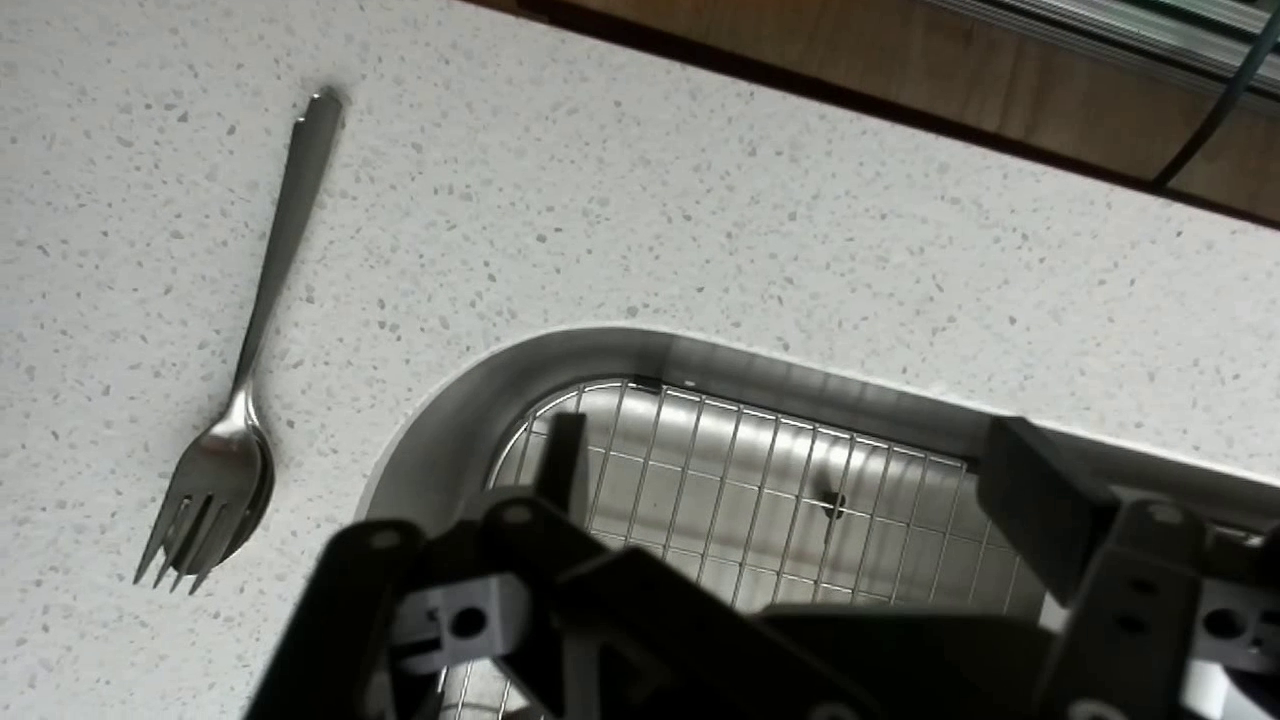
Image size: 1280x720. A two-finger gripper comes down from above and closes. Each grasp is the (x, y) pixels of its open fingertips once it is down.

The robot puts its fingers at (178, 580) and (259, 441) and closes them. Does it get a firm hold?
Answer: No

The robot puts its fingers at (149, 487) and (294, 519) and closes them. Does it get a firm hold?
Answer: Yes

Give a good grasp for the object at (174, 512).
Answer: [[144, 478], [292, 542]]

